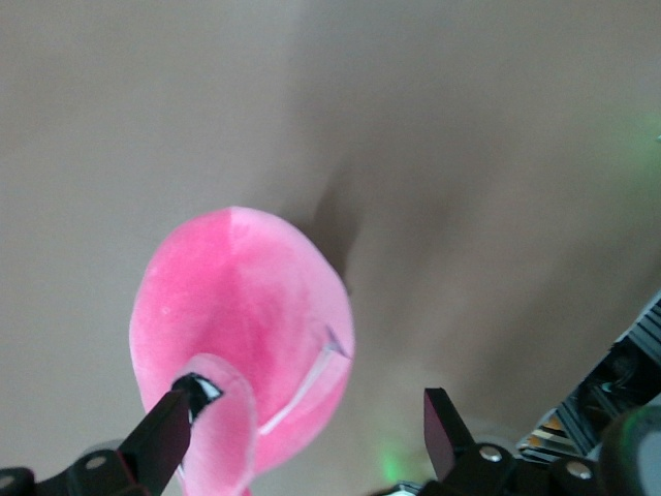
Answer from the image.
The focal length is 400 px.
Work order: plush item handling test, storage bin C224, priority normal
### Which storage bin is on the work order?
Bin C224

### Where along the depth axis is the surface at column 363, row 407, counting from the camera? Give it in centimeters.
82.1 cm

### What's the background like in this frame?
It's a plain, smooth grey-beige surface with soft shadows and a faint green glow.

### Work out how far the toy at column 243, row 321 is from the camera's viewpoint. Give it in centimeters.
18.9 cm

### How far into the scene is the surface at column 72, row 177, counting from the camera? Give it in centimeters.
54.9 cm

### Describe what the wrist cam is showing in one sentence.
A pink plush toy with an embroidered eye is near the dark gripper fingers, against a plain greyish backdrop, with some dark hardware at the lower right.

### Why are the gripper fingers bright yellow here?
They aren't yellow, they're black.

